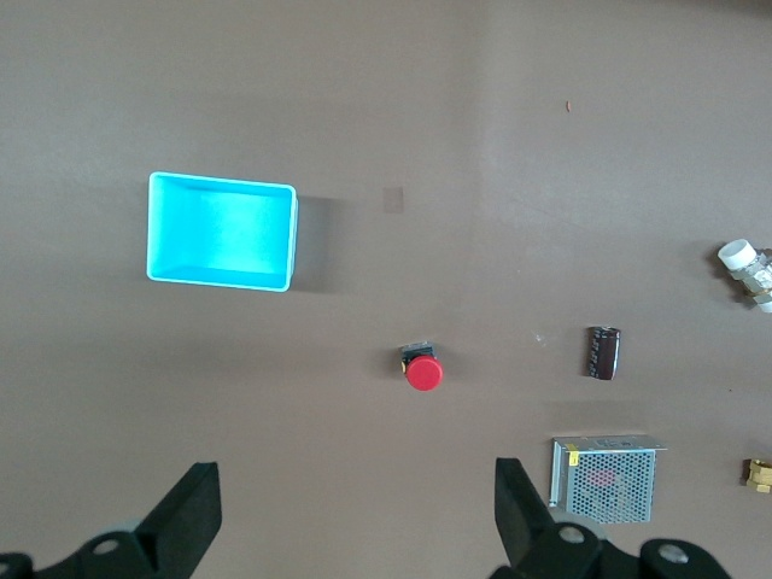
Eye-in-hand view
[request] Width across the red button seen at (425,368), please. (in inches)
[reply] 1.5
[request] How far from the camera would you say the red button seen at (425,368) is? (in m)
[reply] 0.501
